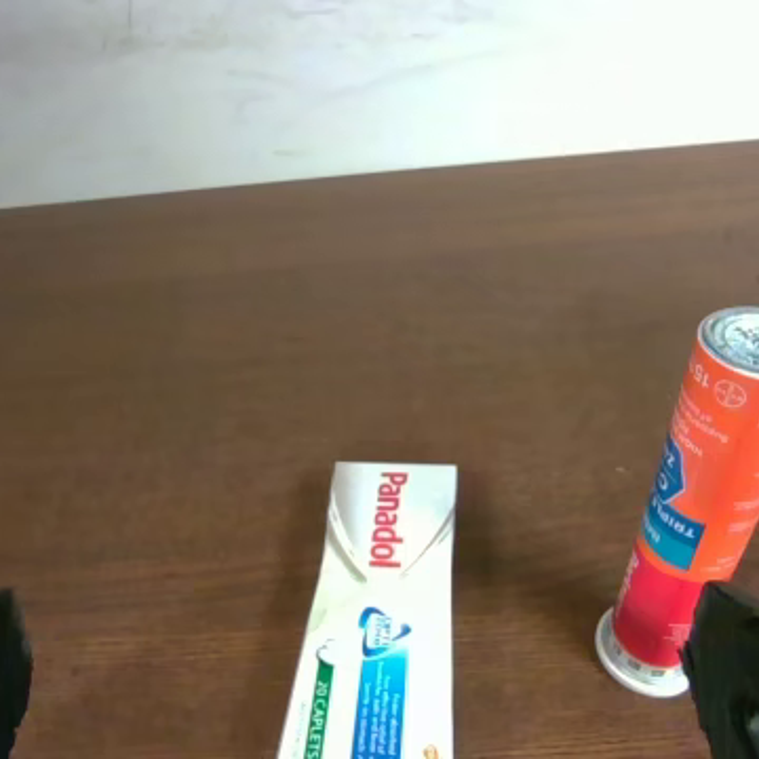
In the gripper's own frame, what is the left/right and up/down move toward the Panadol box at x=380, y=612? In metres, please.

Right by 0.01 m, down by 0.10 m

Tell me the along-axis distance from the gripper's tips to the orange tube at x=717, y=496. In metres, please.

0.07 m

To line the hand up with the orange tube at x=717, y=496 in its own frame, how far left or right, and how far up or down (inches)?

Right by 3 in, down by 1 in

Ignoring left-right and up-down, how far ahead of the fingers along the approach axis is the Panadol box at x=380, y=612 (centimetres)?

10 cm

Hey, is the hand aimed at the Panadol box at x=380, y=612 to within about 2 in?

No

